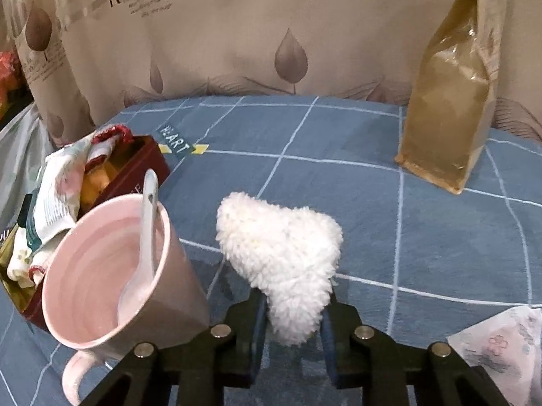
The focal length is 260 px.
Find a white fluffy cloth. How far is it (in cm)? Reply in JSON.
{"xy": [285, 252], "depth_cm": 9.6}
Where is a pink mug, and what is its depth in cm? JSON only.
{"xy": [96, 260], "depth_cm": 13.5}
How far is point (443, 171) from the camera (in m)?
0.21
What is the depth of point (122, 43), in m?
0.37
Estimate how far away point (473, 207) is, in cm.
19.7
